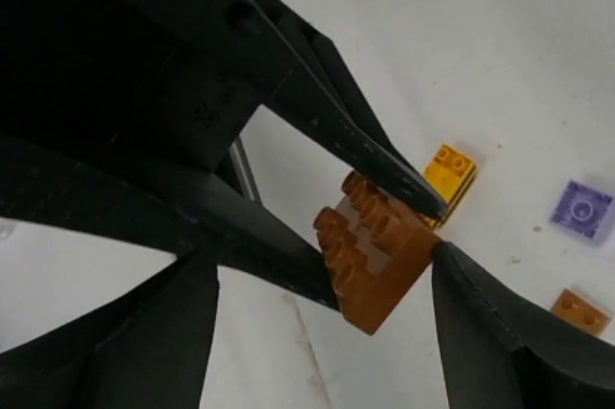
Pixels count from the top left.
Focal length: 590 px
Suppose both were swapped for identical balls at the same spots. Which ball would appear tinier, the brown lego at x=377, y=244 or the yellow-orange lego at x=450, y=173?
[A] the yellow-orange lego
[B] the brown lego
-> [A]
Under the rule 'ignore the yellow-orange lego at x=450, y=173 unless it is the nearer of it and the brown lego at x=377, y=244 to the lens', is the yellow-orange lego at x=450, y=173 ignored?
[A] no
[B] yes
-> [B]
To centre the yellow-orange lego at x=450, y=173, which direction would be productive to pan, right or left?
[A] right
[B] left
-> [A]
